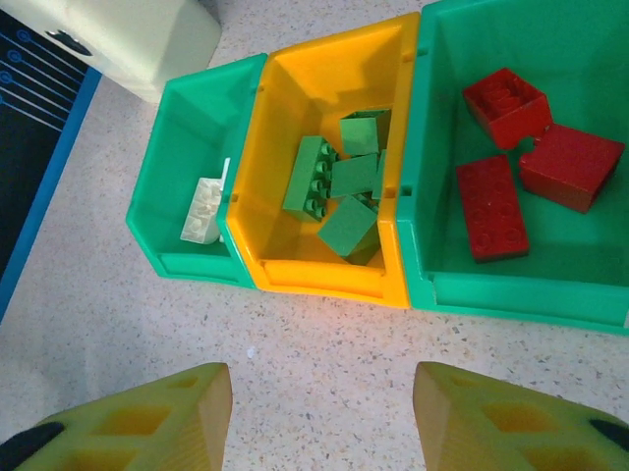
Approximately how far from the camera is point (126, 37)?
39.8 centimetres

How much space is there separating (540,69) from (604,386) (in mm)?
195

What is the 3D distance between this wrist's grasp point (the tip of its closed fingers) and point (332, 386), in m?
0.199

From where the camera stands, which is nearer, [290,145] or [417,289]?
[417,289]

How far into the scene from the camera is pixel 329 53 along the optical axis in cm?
27.5

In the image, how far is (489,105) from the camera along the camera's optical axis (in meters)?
0.241

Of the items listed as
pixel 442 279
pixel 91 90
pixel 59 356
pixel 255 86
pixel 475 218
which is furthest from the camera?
pixel 91 90

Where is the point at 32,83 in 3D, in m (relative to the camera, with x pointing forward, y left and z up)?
(0.615, 0.457, 0.252)

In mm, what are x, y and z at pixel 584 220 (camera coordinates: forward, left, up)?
(226, -159, 11)

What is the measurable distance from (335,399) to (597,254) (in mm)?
190

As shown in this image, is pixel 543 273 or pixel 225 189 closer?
pixel 543 273

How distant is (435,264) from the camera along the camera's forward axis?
0.787ft

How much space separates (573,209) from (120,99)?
0.592 meters

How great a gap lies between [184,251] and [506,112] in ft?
0.947

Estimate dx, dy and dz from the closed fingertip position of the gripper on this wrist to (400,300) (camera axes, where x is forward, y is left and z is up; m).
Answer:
(0.141, -0.050, -0.003)

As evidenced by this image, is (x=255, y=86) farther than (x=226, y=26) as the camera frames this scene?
No

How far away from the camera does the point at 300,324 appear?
0.306 metres

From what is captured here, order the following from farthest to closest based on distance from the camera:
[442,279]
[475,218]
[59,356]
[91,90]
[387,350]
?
[91,90] > [59,356] > [387,350] > [475,218] > [442,279]

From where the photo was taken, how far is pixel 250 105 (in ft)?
0.955

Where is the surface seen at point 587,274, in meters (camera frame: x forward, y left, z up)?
(0.218, -0.155, -0.020)

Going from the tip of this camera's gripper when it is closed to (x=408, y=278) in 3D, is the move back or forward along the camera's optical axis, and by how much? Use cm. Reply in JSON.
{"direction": "forward", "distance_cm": 12.7}

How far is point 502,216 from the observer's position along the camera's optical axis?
228 millimetres

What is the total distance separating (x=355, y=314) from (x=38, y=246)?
519mm

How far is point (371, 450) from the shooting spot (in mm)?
252

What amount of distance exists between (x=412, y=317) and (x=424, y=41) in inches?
6.88

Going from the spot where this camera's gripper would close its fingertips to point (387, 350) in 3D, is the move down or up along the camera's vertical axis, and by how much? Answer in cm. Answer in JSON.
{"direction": "down", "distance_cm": 4.3}

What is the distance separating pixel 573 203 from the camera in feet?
0.728
